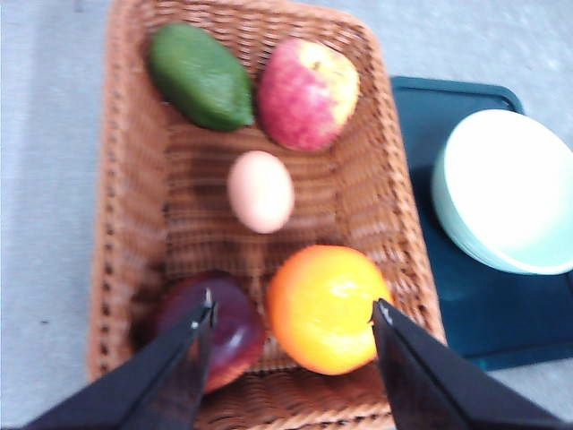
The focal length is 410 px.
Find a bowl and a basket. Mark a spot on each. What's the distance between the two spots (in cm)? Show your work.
Bowl: pixel (502, 179), depth ≈ 37.2 cm
Basket: pixel (167, 227), depth ≈ 28.2 cm
Gap in the image plane ≈ 27.9 cm
Depth gap = 37.2 - 28.2 = 9.0 cm
Total distance = √(gap in the image plane² + depth gap²) = √(27.9² + 9.0²) = 29.3 cm
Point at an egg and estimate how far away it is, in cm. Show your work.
Position in the image: (260, 183)
Opposite edges: (260, 150), (260, 232)
Size in the image = 232 - 150 = 82 px
Physical size ≈ 5.8 cm
Distance = focal length × physical size / size in the image = 410 × 5.8 / 82 = 29.0 cm
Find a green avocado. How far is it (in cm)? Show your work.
Position in the image: (195, 72)
Opposite edges: (178, 107), (228, 50)
Size in the image = √((228 - 178)² + (107 - 50)²) = 76 px
Physical size ≈ 5.4 cm
Distance = focal length × physical size / size in the image = 410 × 5.4 / 76 = 29.1 cm
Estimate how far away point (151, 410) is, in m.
0.080
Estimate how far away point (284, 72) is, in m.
0.272
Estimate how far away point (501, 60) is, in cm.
46.4
